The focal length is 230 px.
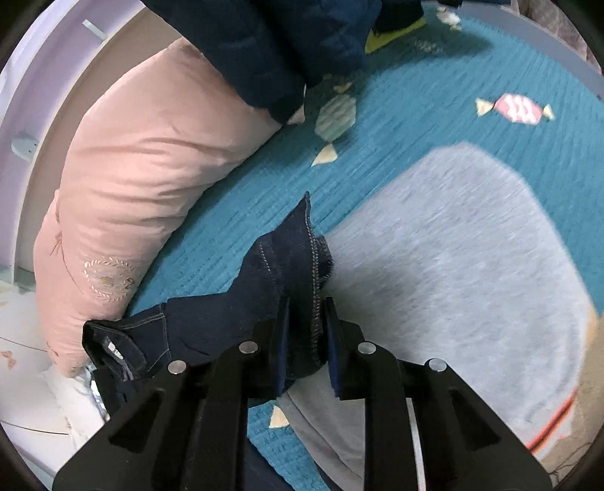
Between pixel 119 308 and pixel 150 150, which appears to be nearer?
pixel 150 150

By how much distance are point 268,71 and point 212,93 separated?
0.387 feet

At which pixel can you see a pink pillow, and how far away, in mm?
[144, 158], 266 mm

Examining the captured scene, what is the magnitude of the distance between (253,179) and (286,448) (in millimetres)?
398

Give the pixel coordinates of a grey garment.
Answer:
[453,256]

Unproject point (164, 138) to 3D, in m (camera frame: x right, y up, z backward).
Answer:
(-0.193, 0.156, -0.263)

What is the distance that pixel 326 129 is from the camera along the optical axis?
32.3 cm

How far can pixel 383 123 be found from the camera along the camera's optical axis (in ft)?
0.933

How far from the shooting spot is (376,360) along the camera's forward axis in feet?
0.245

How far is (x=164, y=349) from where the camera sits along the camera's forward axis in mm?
330

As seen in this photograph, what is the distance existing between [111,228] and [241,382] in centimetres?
37.9

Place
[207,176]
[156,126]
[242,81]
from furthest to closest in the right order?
[207,176], [156,126], [242,81]

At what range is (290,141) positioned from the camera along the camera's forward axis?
34.8 cm

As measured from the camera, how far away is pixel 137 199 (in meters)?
0.291

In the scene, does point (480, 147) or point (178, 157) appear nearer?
point (480, 147)

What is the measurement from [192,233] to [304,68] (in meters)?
0.319

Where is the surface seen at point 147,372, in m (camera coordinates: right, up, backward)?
(-0.303, -0.244, -0.336)

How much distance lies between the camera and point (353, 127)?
30.4cm

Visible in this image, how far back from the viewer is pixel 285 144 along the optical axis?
1.147 feet
